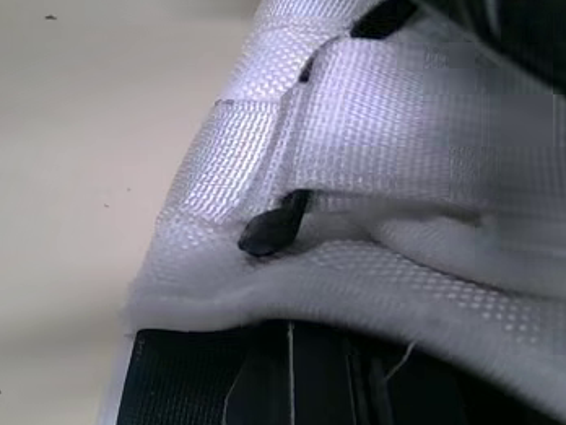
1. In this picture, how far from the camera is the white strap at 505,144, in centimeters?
7 cm from the camera.
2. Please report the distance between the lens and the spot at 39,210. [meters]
Roughly 0.13 m.
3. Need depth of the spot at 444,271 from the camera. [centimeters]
About 7 cm.
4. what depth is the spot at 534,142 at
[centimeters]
About 7 cm.
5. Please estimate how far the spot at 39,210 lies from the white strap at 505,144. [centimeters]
They're about 10 cm apart.
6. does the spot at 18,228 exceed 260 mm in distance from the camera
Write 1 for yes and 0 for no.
0
